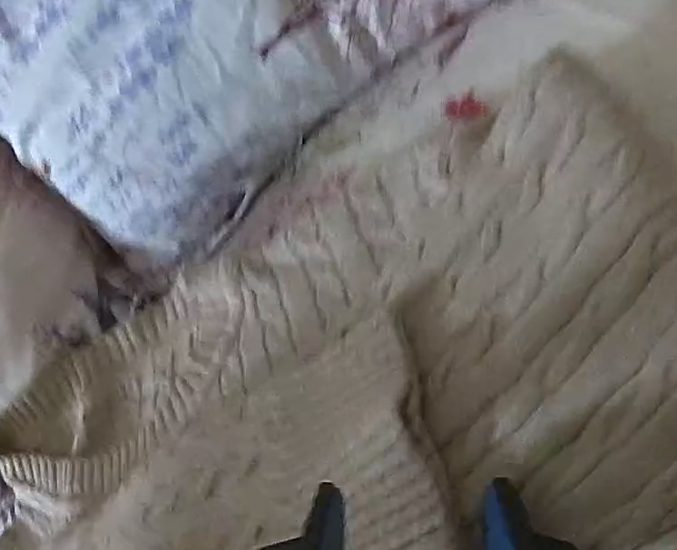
> Please verify whether the lens is less than 50cm from the point at (x=403, y=214).
yes
> is the point at (x=45, y=11) closer than 30cm to the camera
yes
> Give the depth of the point at (x=381, y=476) relative to the camera. (Unit: cm) Digits only.
13.7
